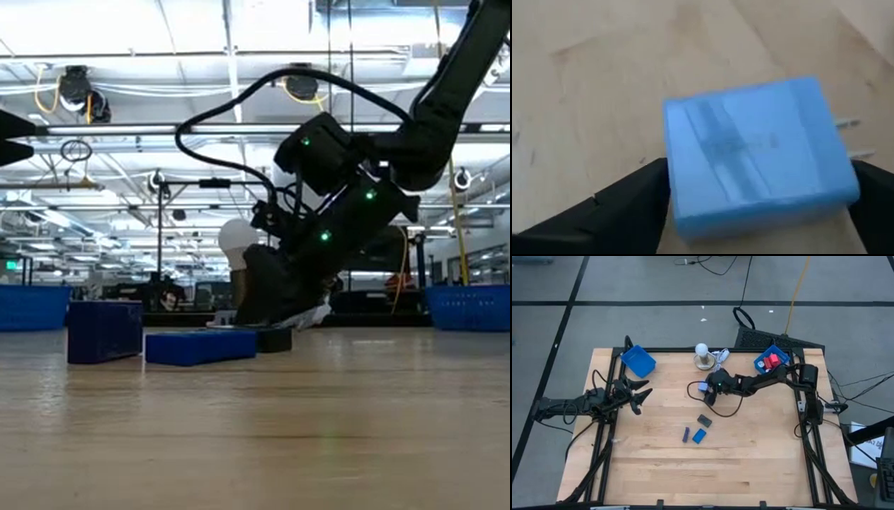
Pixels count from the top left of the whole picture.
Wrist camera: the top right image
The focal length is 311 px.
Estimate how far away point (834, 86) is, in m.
0.135
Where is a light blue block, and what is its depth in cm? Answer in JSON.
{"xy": [754, 153], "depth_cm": 8.8}
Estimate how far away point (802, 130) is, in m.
0.091
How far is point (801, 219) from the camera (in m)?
0.097
